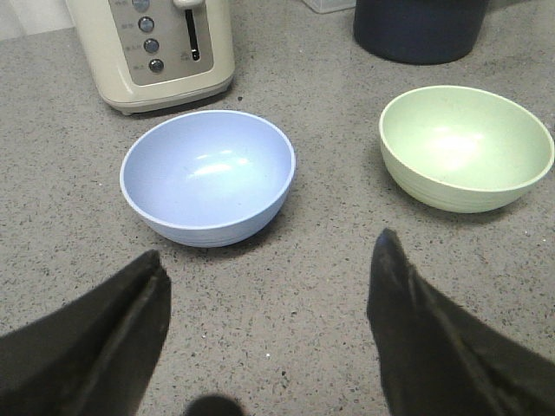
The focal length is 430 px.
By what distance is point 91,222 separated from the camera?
366mm

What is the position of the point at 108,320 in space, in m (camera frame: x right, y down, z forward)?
(-0.031, 0.024, 0.080)

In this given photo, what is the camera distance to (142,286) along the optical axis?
95 mm

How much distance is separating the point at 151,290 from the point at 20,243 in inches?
12.37

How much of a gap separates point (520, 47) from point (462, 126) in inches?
9.50

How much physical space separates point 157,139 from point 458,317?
1.056ft

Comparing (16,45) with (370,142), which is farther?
(16,45)

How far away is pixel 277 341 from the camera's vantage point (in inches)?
11.44

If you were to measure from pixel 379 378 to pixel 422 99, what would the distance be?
24.3 cm

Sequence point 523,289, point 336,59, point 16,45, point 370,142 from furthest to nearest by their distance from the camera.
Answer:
point 16,45
point 336,59
point 370,142
point 523,289

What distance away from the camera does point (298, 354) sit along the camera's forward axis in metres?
0.284

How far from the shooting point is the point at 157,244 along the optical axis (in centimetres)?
34.9

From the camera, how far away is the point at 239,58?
0.551m

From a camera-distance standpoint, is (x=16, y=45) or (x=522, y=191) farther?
(x=16, y=45)

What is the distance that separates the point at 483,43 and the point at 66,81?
526mm

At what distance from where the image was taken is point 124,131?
1.482 ft

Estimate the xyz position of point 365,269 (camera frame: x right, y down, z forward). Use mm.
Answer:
(67, 60, 328)

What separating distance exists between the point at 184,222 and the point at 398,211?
0.182m

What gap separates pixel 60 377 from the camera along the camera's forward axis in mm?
66

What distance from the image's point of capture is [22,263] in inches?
13.30

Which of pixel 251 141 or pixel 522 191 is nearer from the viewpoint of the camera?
pixel 522 191

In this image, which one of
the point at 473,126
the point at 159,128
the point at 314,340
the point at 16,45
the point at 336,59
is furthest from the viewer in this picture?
the point at 16,45

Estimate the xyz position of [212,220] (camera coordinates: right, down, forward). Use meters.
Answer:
(-0.055, 0.025, 0.357)
